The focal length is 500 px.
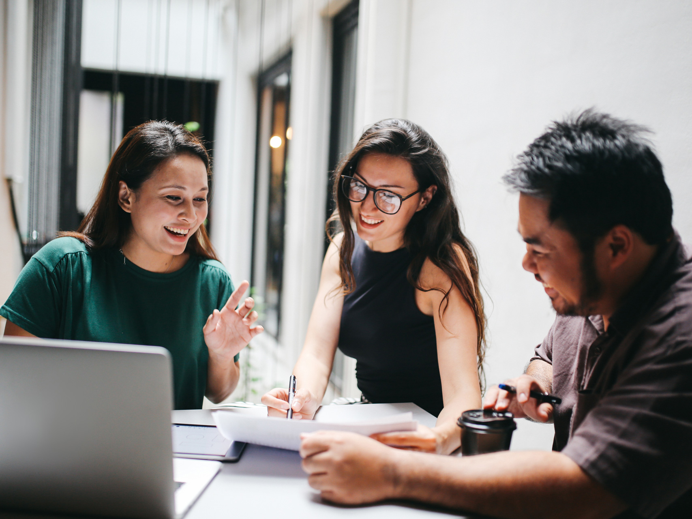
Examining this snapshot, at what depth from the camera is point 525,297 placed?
6.52 feet

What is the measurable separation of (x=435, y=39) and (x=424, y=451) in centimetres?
243

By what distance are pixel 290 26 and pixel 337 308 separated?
309 cm

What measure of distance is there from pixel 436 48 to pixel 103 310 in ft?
7.38

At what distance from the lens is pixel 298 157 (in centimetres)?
399

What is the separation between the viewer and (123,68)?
15.9ft

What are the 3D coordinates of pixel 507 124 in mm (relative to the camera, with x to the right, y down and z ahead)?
(691, -579, 2132)

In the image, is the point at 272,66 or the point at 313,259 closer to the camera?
the point at 313,259

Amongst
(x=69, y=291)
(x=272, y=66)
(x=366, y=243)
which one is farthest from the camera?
(x=272, y=66)

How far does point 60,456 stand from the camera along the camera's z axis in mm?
775

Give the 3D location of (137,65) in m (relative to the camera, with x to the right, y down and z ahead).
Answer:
(-1.99, -1.86, 4.85)

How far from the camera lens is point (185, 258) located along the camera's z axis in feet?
5.51

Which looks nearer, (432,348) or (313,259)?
(432,348)

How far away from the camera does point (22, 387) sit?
76cm

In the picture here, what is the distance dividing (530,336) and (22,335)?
1712 millimetres

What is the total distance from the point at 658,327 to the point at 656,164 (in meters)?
0.29

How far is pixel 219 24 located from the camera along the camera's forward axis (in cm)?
473

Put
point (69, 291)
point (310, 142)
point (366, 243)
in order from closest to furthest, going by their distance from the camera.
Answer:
point (69, 291) → point (366, 243) → point (310, 142)

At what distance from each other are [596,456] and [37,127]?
3906 millimetres

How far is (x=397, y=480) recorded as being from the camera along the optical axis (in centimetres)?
86

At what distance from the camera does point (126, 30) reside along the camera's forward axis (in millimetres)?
4650

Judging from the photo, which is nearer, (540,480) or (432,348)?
(540,480)

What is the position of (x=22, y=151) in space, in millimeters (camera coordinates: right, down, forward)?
(-2170, -723, 3419)
